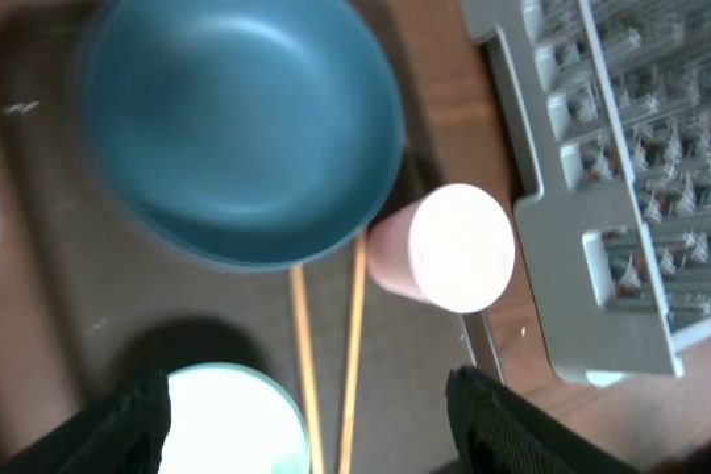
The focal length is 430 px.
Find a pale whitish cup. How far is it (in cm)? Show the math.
Location: (441, 248)
Edge pixels: (381, 222), (512, 265)
Apparent span = √((512 − 381)² + (265 − 222)²) = 138 px
Actual span ≈ 8.9 cm
Depth = focal length × actual span ÷ apparent span = 430 × 8.9 ÷ 138 = 27.7 cm
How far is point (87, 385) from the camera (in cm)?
26.4
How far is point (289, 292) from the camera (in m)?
0.311
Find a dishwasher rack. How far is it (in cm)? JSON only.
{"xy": [611, 315], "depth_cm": 32.2}
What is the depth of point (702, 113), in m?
0.453
